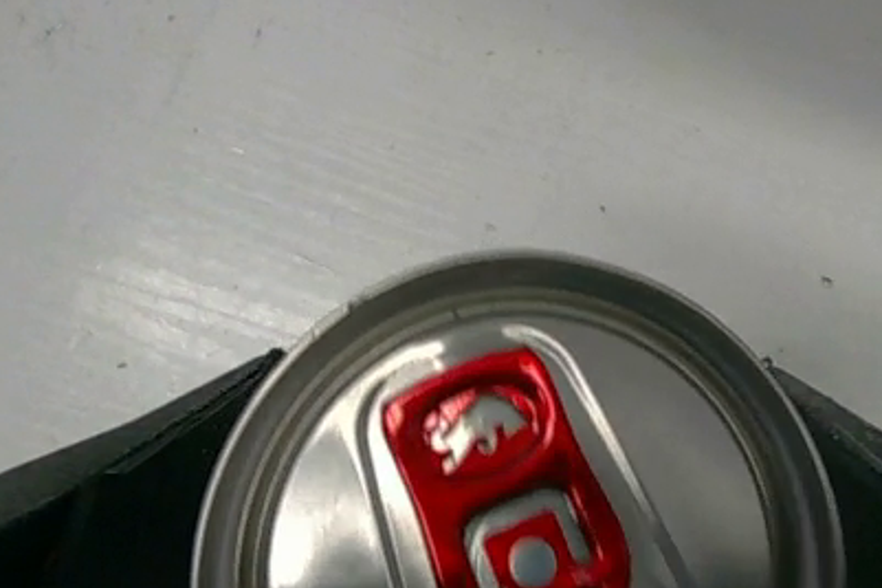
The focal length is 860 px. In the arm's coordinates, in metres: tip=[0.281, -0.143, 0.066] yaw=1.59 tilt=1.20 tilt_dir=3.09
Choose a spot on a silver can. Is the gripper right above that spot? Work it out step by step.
Silver can: at (522, 547)
Where the gripper would land: (482, 425)
Gap right in the picture ≈ -0.011 m (as if seen from straight overhead; perspective puts the point's pixel right of the landing spot)
Gap up in the picture ≈ -0.029 m
Picture right, in the arm's axes = (cos(yaw), sin(yaw)) = (cos(1.59), sin(1.59)) = (-0.019, 1.000)
Picture up, in the arm's axes = (-sin(yaw), cos(yaw)) = (-1.000, -0.019)
Move = gap right × picture right + gap up × picture up = -0.011 × (-0.019, 1.000) + (-0.029) × (-1.000, -0.019) = (0.029, -0.010) m
New position = tip + move = (0.281, -0.143) + (0.029, -0.010) = (0.310, -0.153) m
Length of the move = √(0.029² + (-0.010)²) = 0.031 m
Lined up (within 0.02 m)? 0.031 ≥ 0.02, so no
